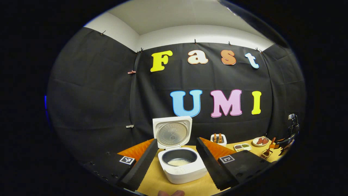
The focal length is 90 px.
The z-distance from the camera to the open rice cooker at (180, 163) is 0.418 meters.
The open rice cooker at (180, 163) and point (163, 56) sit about 1.256 meters from each other.
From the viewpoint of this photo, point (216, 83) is 0.822 meters away.
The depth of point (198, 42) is 0.896 meters.
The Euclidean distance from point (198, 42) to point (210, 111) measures 1.019 meters.
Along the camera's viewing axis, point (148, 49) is 1.037 meters out.
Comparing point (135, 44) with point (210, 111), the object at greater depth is point (135, 44).
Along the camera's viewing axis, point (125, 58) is 0.886 meters out.
